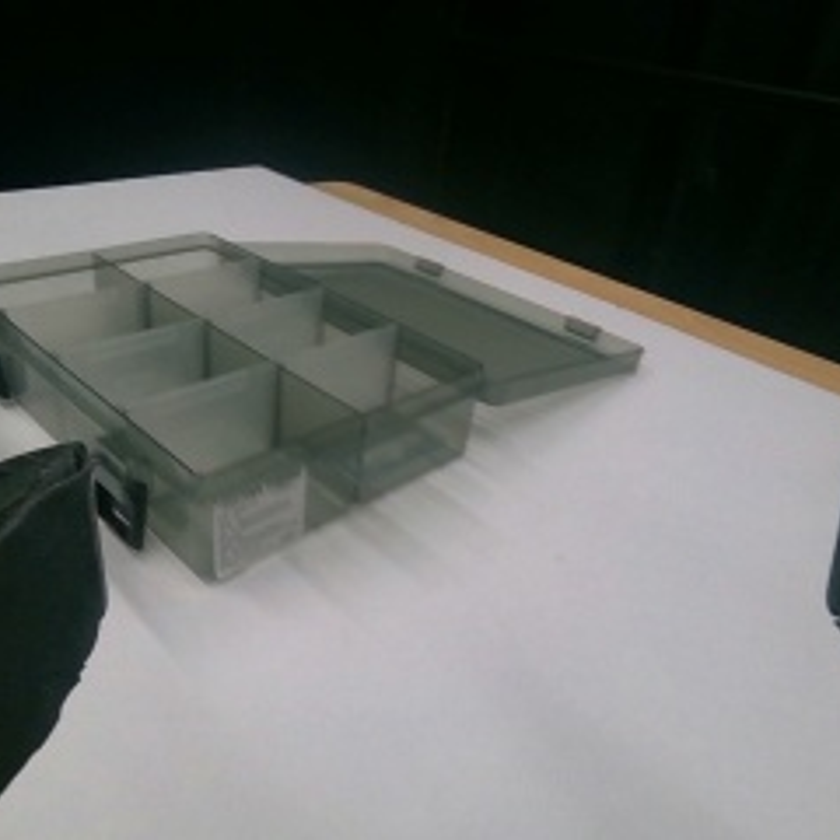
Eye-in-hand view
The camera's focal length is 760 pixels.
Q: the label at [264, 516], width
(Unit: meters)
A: Roughly 0.033 meters.
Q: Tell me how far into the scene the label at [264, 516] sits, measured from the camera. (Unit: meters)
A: Estimated at 0.237 meters.
